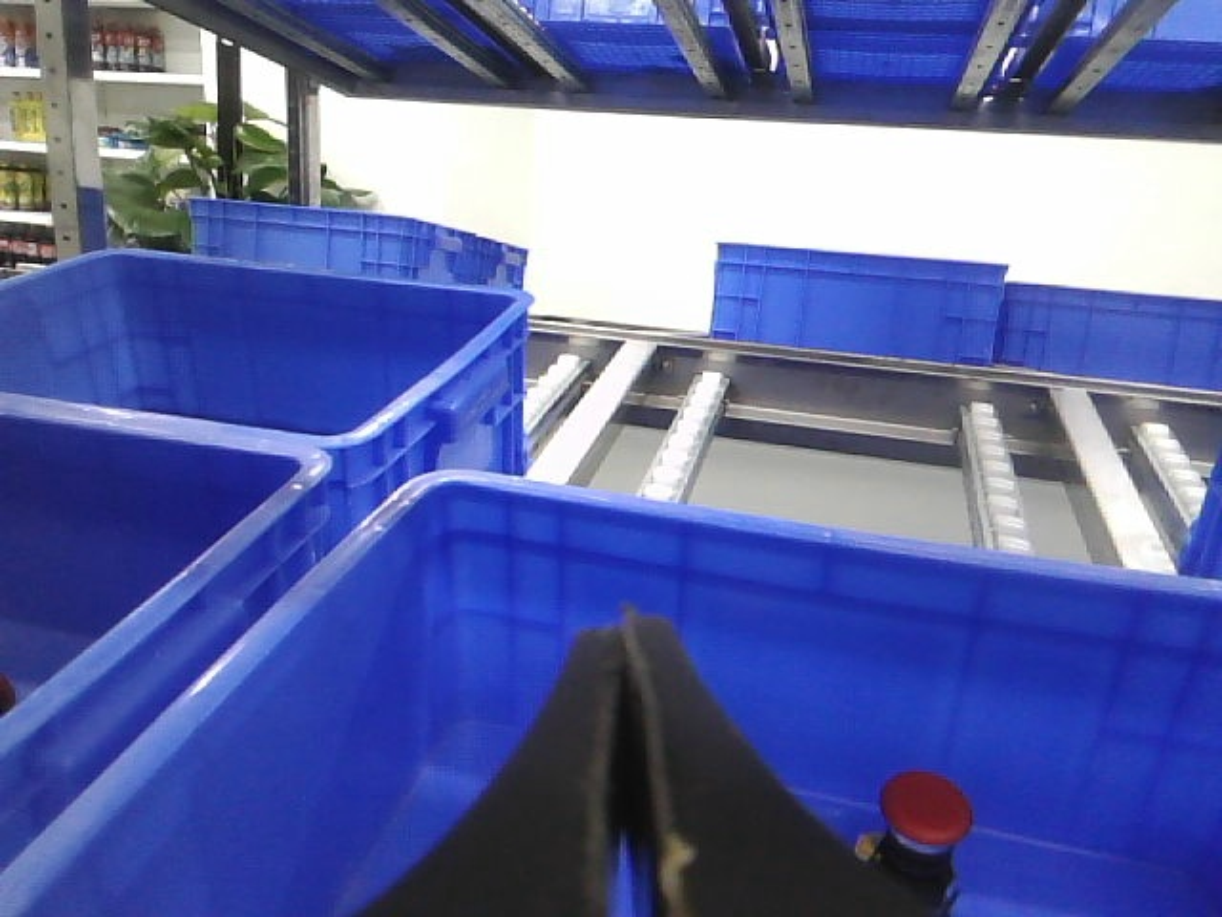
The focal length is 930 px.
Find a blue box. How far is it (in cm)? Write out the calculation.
Location: (829, 300)
Edge pixels: (714, 292), (997, 316)
Size in the image = sqrt((997 - 714)**2 + (316 - 292)**2) = 284 px
Actual size ~ 36.3 cm
Depth = focal length * actual size / size in the image = 930 * 36.3 / 284 = 118.9 cm
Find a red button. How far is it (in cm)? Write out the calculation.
Location: (927, 810)
Edge pixels: (883, 809), (970, 809)
Size in the image = 970 - 883 = 87 px
Actual size ~ 3.6 cm
Depth = focal length * actual size / size in the image = 930 * 3.6 / 87 = 38.5 cm
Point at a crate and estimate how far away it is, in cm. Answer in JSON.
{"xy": [1058, 686], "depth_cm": 42.5}
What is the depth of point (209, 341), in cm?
84.8
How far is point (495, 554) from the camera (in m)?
0.479
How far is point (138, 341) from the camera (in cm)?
86.4
